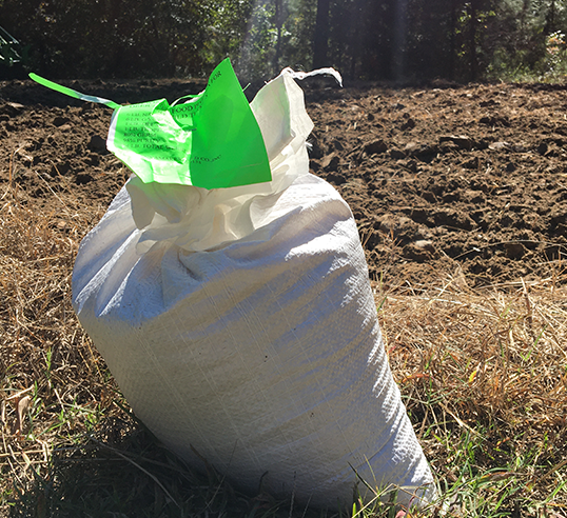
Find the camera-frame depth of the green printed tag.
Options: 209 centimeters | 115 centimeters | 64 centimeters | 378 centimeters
115 centimeters
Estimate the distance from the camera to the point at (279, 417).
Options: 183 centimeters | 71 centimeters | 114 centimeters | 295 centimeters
114 centimeters
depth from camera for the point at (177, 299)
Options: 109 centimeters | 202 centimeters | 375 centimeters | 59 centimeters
109 centimeters
